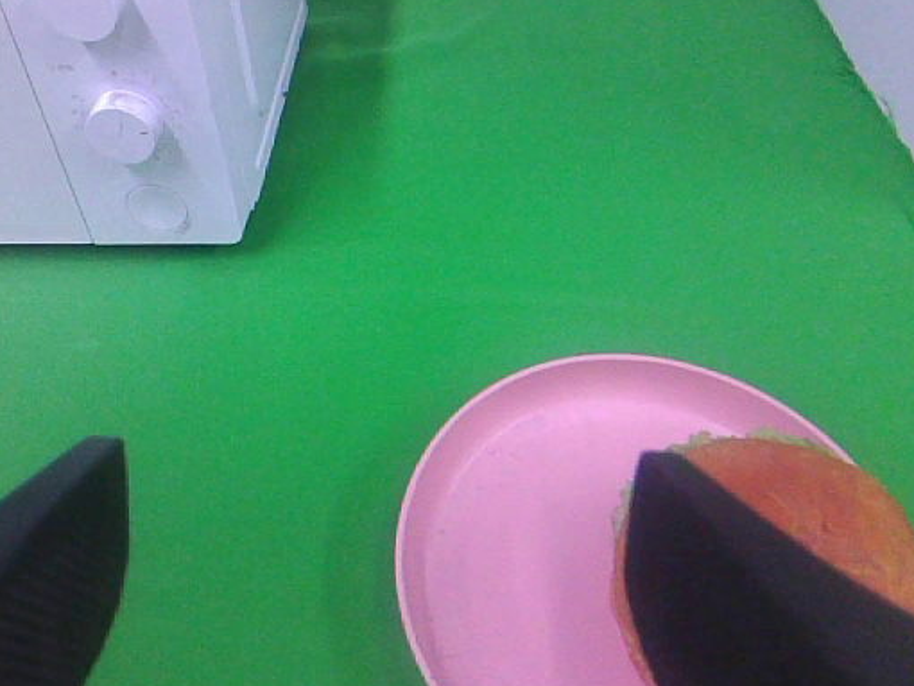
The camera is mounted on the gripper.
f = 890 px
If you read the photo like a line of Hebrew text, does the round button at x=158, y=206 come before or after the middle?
after
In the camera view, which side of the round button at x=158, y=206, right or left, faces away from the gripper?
left
